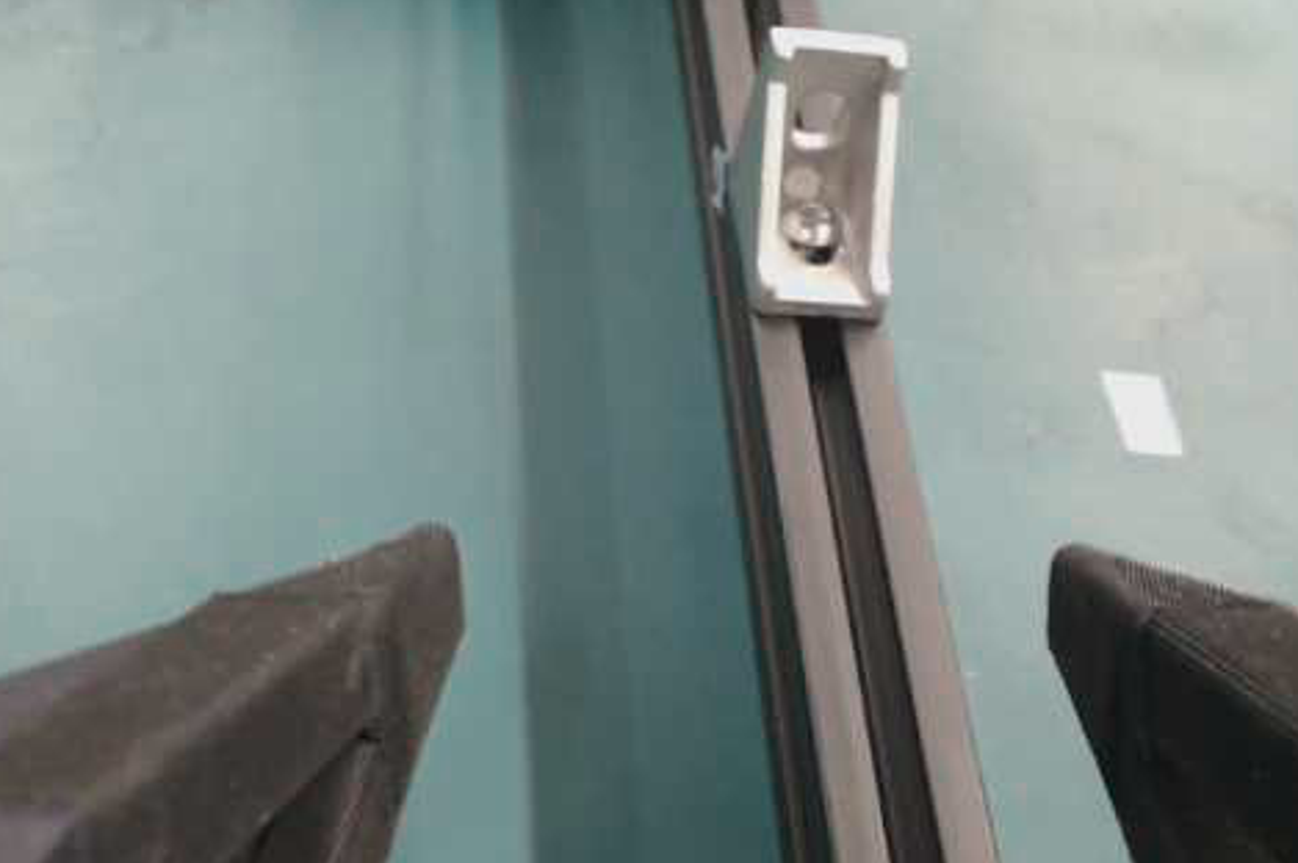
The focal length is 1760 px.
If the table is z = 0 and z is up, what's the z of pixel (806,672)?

3.5 cm

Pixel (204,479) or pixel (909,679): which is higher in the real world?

pixel (909,679)

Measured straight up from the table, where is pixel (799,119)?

4.8 cm

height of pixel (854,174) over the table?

4.5 cm

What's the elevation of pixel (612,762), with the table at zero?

0.0 cm

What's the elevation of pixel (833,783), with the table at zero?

3.5 cm

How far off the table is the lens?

20.0 cm

